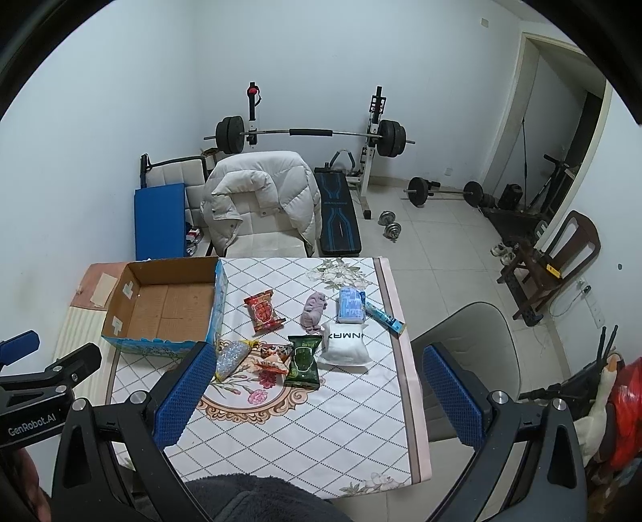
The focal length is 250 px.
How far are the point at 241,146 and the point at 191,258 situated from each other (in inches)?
59.84

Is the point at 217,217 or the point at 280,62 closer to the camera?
the point at 217,217

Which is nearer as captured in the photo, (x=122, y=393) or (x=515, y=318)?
(x=122, y=393)

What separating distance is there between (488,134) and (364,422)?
2923mm

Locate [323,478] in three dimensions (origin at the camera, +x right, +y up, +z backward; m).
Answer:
(0.011, -0.444, -0.398)

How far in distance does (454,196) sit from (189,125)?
282.3 centimetres

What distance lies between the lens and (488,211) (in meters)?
2.316

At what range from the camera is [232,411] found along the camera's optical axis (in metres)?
0.484

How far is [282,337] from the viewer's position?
2.025 ft

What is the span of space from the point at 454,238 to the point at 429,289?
0.747m

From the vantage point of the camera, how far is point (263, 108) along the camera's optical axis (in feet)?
5.710

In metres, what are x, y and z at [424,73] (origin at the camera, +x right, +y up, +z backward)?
(0.937, 1.765, -1.509)

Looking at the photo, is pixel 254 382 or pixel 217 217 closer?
pixel 254 382

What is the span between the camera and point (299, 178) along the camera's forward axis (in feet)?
3.576

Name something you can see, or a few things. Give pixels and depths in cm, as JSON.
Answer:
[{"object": "grey chair", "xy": [470, 345], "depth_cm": 60.2}, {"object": "silver bag", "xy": [231, 357], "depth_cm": 54.1}, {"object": "empty cardboard box", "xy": [165, 305], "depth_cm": 63.8}, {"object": "blue tube", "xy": [384, 317], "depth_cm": 64.5}, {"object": "purple plush", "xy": [313, 311], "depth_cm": 62.8}, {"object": "blue tissue pack", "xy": [350, 305], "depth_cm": 63.6}]

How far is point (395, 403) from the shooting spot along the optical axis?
515 mm

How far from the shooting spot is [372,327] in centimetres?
64.9

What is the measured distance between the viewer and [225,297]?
657 mm
